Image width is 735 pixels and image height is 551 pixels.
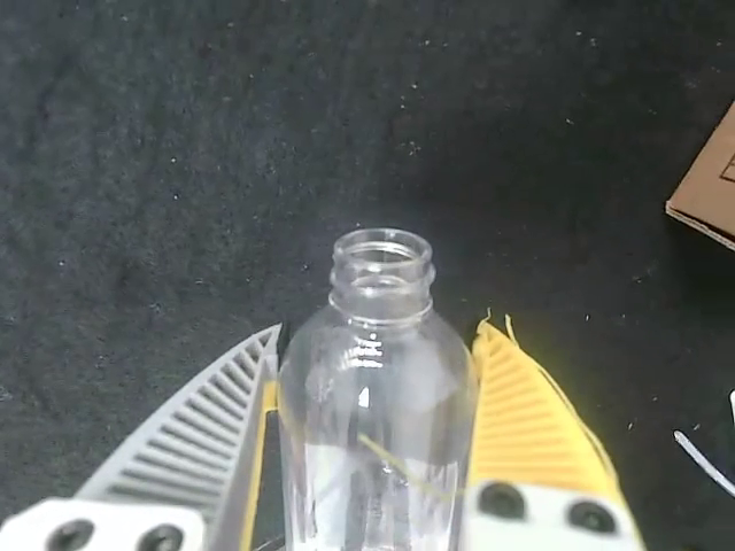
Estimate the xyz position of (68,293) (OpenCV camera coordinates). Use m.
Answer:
(-0.100, 0.009, 0.183)

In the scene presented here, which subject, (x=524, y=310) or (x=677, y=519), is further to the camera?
(x=677, y=519)

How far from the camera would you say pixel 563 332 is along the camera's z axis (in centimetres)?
19.5

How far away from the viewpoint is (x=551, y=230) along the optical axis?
0.179m

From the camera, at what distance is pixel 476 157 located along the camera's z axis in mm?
168

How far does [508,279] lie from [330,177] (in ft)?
0.239

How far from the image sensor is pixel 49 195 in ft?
0.555

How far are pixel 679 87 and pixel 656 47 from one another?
0.59 inches

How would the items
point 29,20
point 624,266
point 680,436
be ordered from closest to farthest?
point 29,20
point 624,266
point 680,436

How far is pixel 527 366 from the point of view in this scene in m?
0.115

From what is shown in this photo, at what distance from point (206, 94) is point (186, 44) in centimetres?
1.5

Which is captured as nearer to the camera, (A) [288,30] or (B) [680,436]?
(A) [288,30]

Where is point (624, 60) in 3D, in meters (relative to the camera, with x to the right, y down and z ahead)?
(0.081, -0.063, 0.158)

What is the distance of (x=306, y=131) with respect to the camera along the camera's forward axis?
0.536 feet

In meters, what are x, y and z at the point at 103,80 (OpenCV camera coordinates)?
(-0.074, -0.056, 0.156)

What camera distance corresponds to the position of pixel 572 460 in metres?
0.088

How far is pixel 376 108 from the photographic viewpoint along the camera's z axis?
0.161 m

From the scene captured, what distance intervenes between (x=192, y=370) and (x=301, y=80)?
11.2 cm

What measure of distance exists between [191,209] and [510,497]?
0.436 ft

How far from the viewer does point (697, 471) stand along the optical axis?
0.224 m

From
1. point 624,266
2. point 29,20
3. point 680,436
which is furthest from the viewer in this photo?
point 680,436

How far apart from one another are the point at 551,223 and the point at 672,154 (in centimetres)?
4.3

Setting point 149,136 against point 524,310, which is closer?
point 149,136
